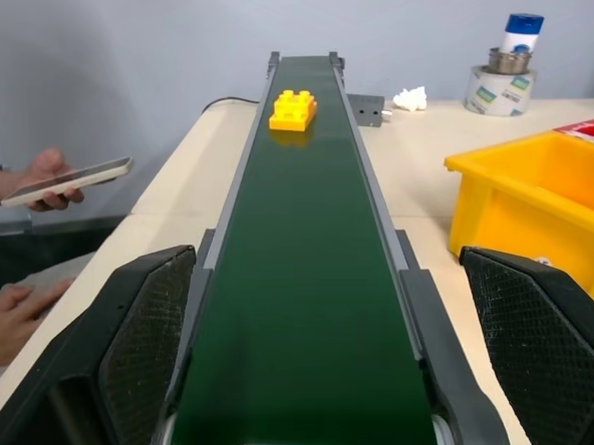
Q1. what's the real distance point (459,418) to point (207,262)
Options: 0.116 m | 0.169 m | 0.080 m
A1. 0.116 m

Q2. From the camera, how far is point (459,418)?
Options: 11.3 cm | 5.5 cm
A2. 11.3 cm

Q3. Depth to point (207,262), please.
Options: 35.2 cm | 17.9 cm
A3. 17.9 cm

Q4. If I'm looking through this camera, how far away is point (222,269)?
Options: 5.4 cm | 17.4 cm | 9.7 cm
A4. 17.4 cm

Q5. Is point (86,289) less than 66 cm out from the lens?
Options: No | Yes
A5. Yes

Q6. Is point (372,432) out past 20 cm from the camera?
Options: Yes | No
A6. No

